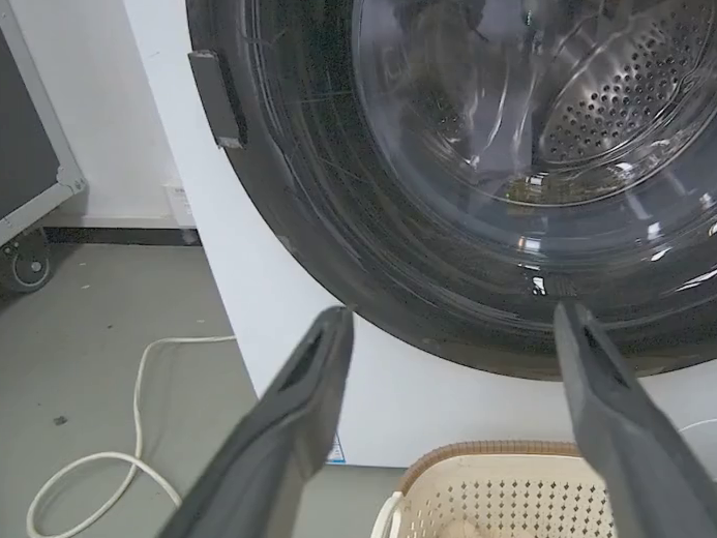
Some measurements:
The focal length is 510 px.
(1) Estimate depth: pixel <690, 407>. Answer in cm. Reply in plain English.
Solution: 43.6 centimeters from the camera.
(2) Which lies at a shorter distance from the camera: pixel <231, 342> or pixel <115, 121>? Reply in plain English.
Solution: Should be pixel <231, 342>.
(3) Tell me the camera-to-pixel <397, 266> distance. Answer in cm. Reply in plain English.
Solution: 39.4 centimeters.
